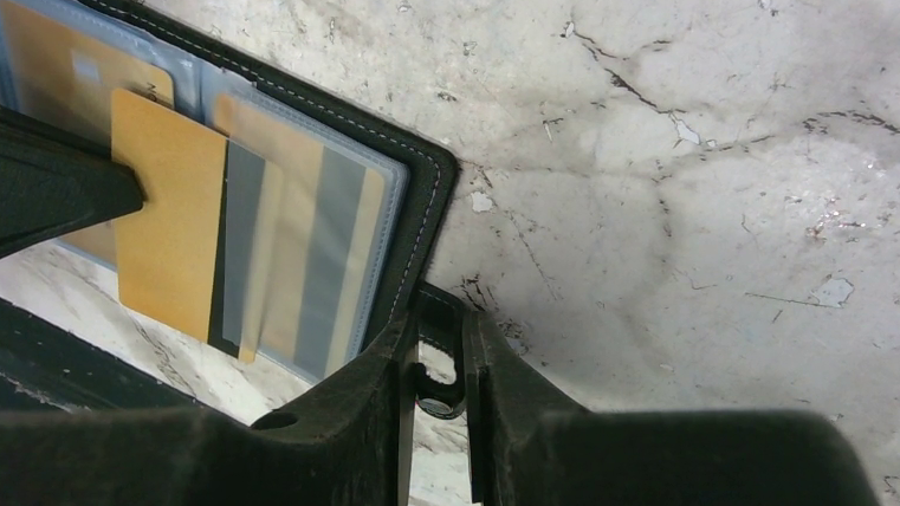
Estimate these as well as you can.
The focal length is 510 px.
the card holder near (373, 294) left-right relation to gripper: left
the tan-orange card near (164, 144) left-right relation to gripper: left
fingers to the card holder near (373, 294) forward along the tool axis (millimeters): 8
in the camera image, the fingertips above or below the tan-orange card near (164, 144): below
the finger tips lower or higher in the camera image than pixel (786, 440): higher
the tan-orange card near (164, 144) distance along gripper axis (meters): 0.04
